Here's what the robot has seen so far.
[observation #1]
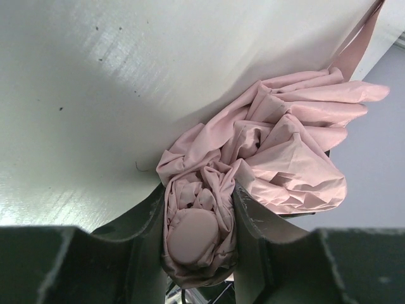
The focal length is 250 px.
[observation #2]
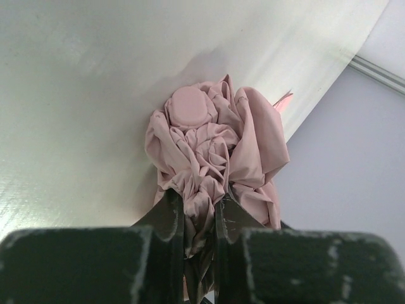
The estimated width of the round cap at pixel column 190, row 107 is seventeen millimetres.
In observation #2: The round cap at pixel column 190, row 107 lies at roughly one hundred twelve millimetres from the camera.
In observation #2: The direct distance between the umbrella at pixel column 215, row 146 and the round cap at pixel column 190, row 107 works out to twenty-one millimetres.
